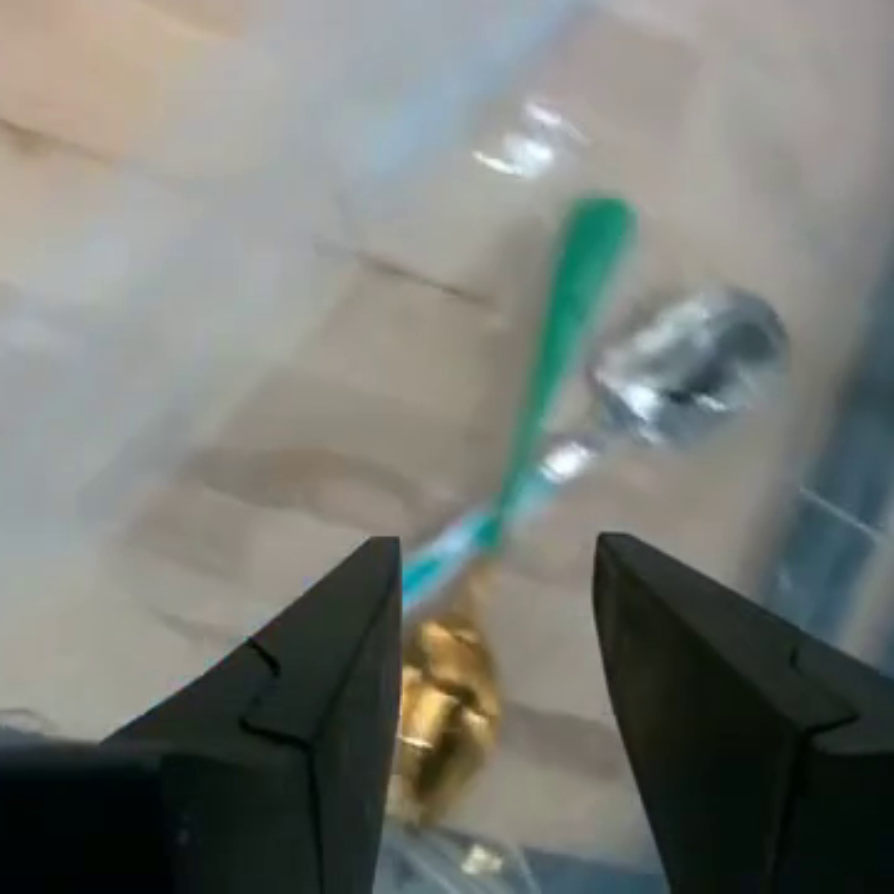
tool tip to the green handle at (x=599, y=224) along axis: 16.9 cm
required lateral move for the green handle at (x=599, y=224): Right
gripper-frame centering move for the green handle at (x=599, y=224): Right 4.0 cm / up 3.1 cm
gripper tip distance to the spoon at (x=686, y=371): 18.0 cm
